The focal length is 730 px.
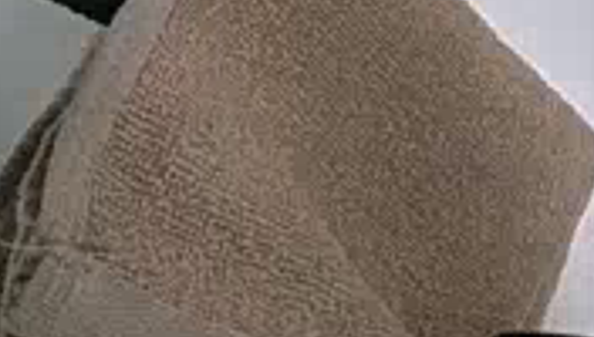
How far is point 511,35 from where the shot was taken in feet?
1.09

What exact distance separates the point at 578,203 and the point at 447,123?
0.223 ft

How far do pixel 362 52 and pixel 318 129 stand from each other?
2.7cm

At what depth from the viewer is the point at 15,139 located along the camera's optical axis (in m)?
0.22

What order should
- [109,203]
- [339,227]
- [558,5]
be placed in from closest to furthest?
1. [109,203]
2. [339,227]
3. [558,5]

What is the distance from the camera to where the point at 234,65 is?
0.627ft

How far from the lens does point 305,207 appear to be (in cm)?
19.9

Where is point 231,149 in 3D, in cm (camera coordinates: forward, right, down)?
(18.4, -1.5, -0.4)

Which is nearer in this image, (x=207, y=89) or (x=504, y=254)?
(x=207, y=89)

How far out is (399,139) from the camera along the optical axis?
0.737 feet

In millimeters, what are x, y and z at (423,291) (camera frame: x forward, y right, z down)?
(227, 40, 39)

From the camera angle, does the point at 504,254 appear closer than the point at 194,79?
No

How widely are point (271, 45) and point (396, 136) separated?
4.9cm

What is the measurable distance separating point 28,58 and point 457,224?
0.13 meters

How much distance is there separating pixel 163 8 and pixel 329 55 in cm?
5.1

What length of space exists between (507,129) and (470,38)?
0.111 feet

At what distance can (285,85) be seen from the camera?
20.3cm

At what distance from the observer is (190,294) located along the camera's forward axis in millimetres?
172

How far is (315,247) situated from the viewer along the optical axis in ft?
0.64

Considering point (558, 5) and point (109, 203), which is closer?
point (109, 203)

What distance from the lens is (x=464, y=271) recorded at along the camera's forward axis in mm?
235

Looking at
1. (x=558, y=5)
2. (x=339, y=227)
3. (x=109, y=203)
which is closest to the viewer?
(x=109, y=203)

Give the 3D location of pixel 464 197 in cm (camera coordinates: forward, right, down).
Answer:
(23.6, 5.5, 0.9)
